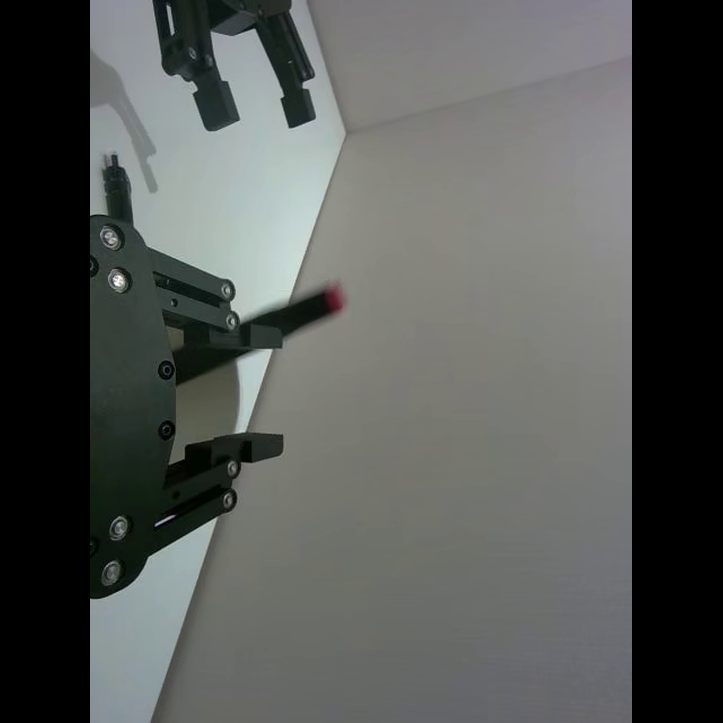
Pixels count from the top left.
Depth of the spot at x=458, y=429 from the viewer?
That's 36.3 centimetres.
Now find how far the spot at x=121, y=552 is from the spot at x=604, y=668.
They're about 26.1 centimetres apart.
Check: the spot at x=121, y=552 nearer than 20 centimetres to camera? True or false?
True
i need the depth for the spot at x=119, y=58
31.8 centimetres.
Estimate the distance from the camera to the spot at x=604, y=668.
That's 23.8 centimetres.
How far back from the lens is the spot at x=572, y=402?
34.8 centimetres from the camera.
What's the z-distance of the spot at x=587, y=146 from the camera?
59.5 centimetres.
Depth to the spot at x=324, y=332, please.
49.6 centimetres.
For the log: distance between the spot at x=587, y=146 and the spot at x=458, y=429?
Just about 47.7 centimetres.
